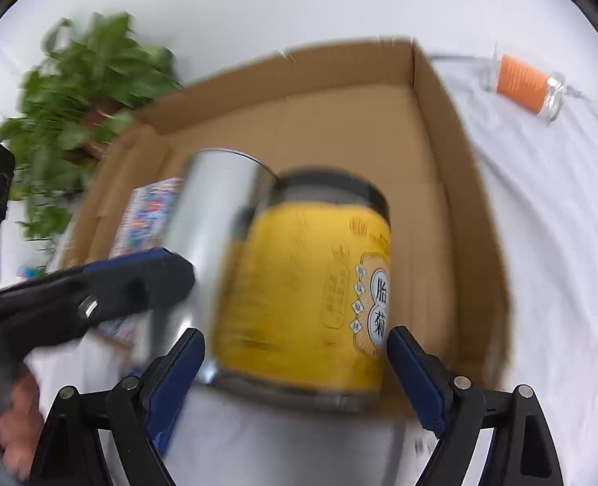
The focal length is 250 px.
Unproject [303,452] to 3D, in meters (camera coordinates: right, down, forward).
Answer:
(0.005, 0.198, 0.180)

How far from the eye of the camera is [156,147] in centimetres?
39.3

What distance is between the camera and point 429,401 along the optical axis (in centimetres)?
6.8

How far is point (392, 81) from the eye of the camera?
0.32 meters

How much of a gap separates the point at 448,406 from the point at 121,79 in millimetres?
599

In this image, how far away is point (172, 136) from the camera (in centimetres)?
43.3

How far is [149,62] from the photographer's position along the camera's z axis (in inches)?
13.10

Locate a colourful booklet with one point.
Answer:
[145, 220]

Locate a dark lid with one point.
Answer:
(330, 185)

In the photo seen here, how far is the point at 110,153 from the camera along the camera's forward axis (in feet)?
1.05

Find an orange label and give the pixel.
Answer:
(525, 84)

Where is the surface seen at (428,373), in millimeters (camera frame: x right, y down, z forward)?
(48, 48, 76)

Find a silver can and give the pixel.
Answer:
(215, 204)

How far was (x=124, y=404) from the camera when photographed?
2.06 inches

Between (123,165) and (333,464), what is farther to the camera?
(123,165)

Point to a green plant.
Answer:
(83, 97)

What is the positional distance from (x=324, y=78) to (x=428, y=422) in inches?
16.29

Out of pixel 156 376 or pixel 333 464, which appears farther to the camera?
pixel 333 464

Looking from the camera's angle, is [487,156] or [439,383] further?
[487,156]

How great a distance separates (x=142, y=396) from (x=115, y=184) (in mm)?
389

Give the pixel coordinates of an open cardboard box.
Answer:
(438, 146)

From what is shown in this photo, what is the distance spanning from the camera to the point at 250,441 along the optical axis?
197 millimetres
